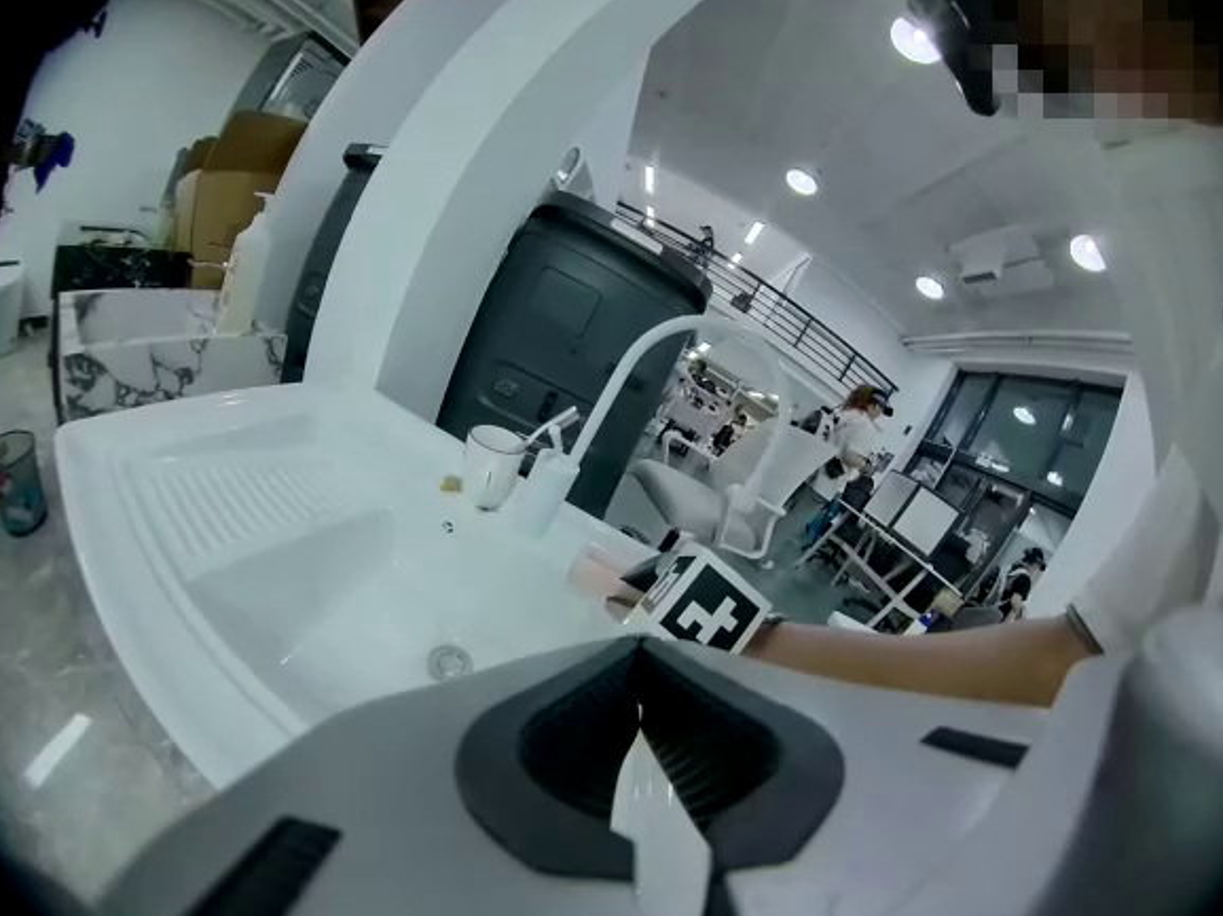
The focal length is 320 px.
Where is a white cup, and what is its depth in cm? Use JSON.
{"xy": [491, 464], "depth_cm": 37.0}
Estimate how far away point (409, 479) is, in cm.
38.4
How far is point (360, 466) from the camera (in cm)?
37.4
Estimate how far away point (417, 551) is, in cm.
39.6
